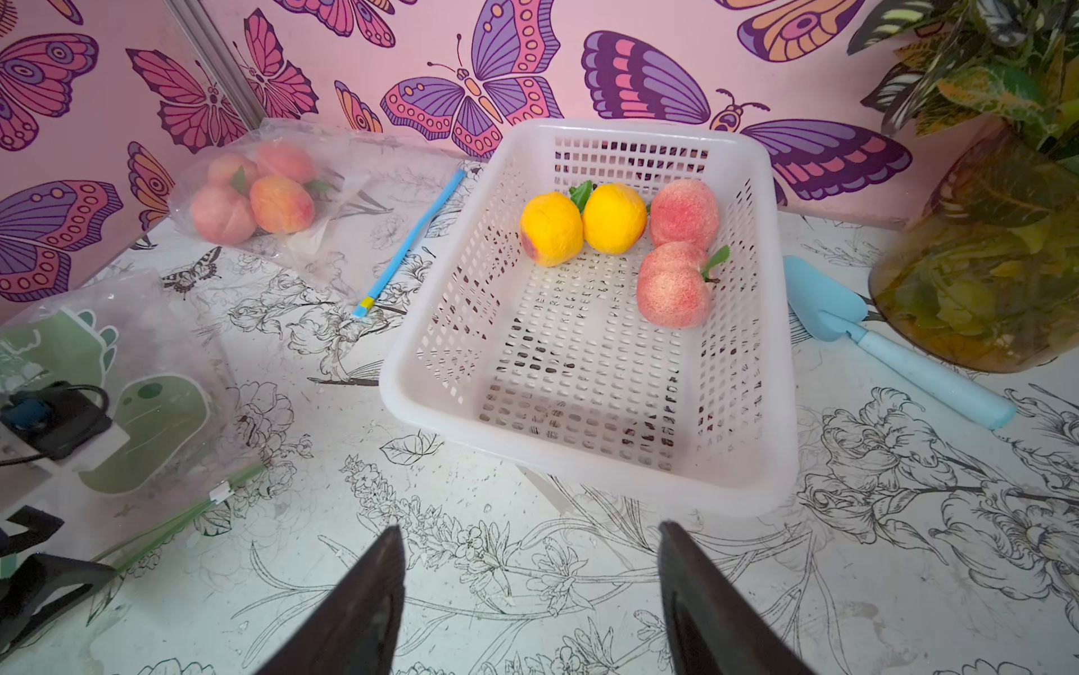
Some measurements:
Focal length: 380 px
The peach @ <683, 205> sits 37.4 centimetres from the camera.
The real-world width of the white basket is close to 26.9 centimetres.
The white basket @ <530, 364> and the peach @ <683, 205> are 21.0 centimetres apart.
